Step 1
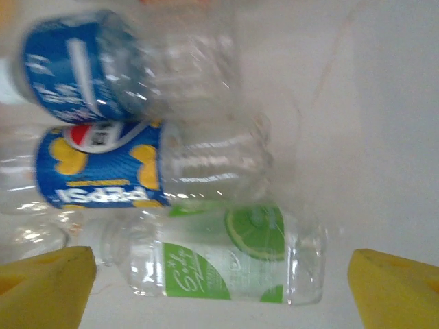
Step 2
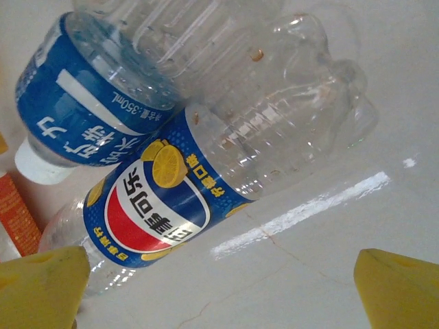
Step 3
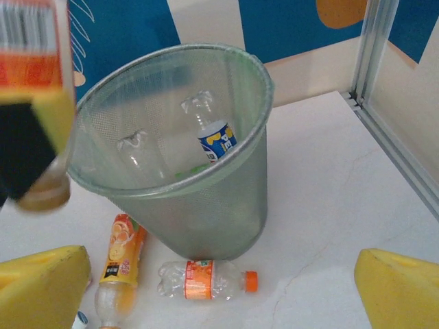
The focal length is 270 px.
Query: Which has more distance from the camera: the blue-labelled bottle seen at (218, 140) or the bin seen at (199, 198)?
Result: The blue-labelled bottle.
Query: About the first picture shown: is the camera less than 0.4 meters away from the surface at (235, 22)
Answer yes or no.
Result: Yes.
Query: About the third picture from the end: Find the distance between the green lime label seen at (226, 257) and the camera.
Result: 0.157 meters.
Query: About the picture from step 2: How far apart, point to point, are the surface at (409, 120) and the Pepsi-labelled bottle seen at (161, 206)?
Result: 0.131 meters.
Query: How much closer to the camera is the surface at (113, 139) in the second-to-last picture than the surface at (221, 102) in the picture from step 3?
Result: 0.326 meters.
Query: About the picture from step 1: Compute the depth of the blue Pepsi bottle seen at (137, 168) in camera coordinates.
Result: 0.149 meters.
